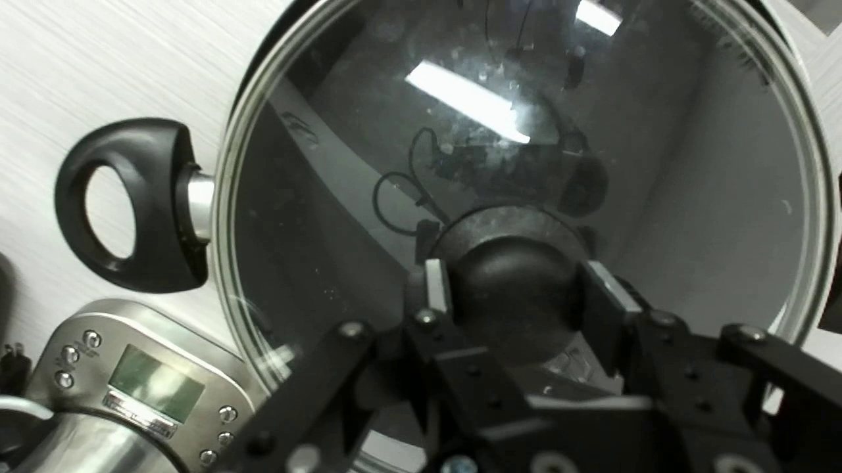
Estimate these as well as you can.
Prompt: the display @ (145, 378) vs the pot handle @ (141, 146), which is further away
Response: That's the display.

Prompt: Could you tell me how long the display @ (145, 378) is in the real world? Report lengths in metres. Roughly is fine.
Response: 0.06 metres or so.

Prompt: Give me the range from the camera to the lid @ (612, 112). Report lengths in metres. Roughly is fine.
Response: I'd estimate 0.19 metres.

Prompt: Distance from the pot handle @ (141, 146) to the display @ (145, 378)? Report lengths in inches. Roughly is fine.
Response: It's about 8 inches.

